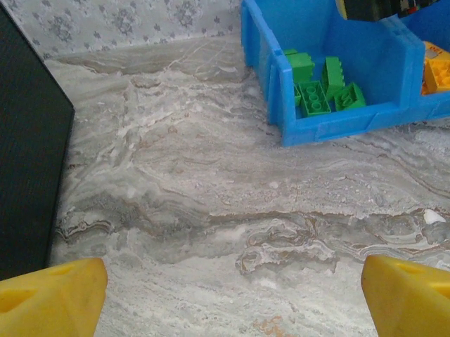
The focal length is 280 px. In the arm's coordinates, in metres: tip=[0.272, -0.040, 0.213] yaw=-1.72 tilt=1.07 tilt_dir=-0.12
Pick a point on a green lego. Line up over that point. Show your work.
Green lego: at (333, 82)
Going straight down, the gripper lands at: (241, 332)
Error right in the image ≈ 0.135 m
Error up in the image ≈ 0.300 m
Image right, in the arm's axes = (cos(yaw), sin(yaw)) = (cos(-1.72), sin(-1.72)) = (-0.149, -0.989)
Image up, in the arm's axes = (-sin(yaw), cos(yaw)) = (0.989, -0.149)
Move = error right · image right + error up · image up = 0.135 · (-0.149, -0.989) + 0.300 · (0.989, -0.149) = (0.277, -0.178) m
Goal = tip + move = (0.272, -0.040) + (0.277, -0.178) = (0.549, -0.218) m
Distance to move = √(0.277² + (-0.178)²) = 0.329 m
Lined up before the move (within 0.02 m)? 0.329 ≥ 0.02, so no
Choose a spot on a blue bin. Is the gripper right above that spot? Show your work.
Blue bin: at (382, 54)
Going straight down, the gripper lands at: (241, 332)
Error right in the image ≈ 0.175 m
Error up in the image ≈ 0.278 m
Image right, in the arm's axes = (cos(yaw), sin(yaw)) = (cos(-1.72), sin(-1.72)) = (-0.149, -0.989)
Image up, in the arm's axes = (-sin(yaw), cos(yaw)) = (0.989, -0.149)
Move = error right · image right + error up · image up = 0.175 · (-0.149, -0.989) + 0.278 · (0.989, -0.149) = (0.249, -0.214) m
Goal = tip + move = (0.272, -0.040) + (0.249, -0.214) = (0.521, -0.254) m
Distance to move = √(0.249² + (-0.214)²) = 0.328 m
Lined up (within 0.02 m)? 0.328 ≥ 0.02, so no
